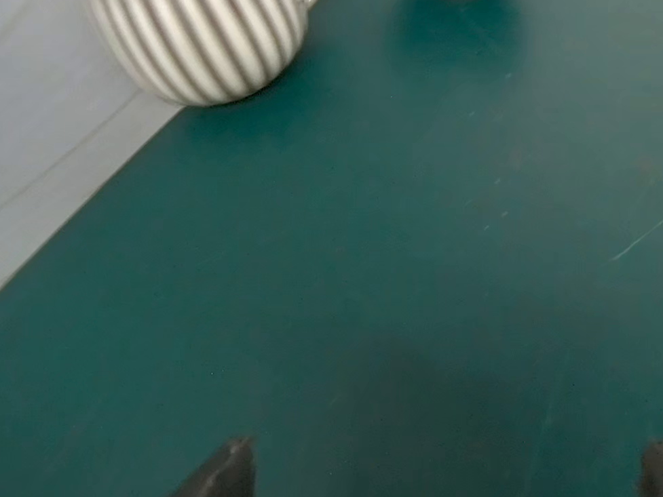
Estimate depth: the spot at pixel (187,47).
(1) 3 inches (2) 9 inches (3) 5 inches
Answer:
(2)
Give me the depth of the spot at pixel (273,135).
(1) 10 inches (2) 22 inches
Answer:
(1)
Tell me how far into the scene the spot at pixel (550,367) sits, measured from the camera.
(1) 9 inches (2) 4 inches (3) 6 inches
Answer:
(3)
